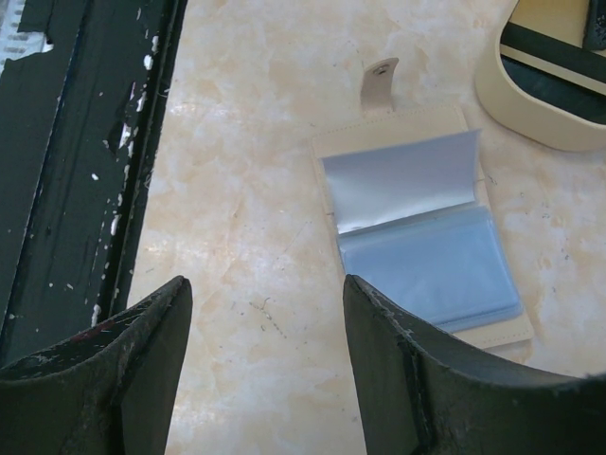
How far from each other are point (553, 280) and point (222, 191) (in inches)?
8.61

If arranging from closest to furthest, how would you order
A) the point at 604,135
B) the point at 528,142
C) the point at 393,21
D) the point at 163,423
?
the point at 163,423 → the point at 604,135 → the point at 528,142 → the point at 393,21

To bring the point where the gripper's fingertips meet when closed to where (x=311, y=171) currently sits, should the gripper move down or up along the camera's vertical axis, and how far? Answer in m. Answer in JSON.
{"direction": "up", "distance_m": 0.060}

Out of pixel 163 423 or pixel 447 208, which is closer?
pixel 163 423

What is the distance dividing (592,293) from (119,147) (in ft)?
1.06

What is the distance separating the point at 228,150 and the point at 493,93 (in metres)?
0.17

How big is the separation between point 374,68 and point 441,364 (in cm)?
21.6

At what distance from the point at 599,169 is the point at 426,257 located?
13.0 centimetres

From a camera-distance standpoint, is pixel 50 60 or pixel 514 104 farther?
pixel 50 60

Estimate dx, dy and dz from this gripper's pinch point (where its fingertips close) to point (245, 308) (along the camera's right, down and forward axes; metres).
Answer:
(-0.024, 0.031, 0.115)

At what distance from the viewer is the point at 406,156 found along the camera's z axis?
9.45 inches

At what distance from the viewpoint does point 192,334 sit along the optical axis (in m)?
0.26

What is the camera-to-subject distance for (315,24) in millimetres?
303

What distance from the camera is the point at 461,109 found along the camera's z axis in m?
0.28

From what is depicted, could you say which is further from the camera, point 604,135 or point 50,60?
point 50,60

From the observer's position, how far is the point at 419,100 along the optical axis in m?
0.29

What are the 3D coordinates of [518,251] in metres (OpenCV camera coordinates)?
(0.135, 0.015, 0.265)

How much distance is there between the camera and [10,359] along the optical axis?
256 mm

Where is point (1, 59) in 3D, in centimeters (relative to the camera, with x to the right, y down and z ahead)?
(-23.2, -13.0, 29.9)

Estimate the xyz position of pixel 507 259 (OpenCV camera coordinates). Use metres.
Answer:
(0.128, 0.020, 0.264)

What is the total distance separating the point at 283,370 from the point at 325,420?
0.04m

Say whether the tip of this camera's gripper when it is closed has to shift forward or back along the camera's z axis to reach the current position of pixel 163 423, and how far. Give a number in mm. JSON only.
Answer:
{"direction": "back", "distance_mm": 39}

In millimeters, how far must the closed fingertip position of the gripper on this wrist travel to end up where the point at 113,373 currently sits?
78

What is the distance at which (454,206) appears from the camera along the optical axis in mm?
266

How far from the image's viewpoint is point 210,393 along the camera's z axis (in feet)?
0.83

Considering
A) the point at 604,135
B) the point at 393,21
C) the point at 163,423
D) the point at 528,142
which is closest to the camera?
the point at 163,423

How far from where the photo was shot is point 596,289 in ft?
0.85
